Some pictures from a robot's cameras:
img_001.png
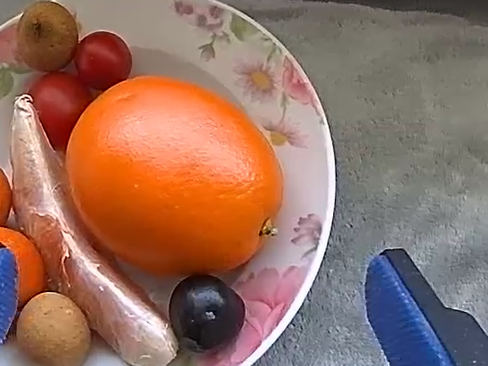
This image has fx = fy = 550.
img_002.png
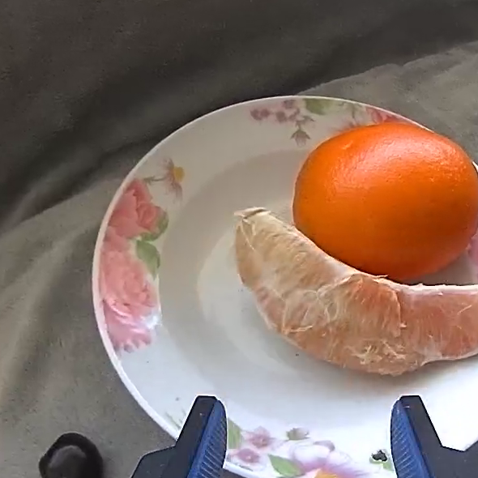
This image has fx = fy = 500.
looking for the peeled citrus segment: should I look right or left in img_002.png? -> Right.
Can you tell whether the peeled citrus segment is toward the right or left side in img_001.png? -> Left.
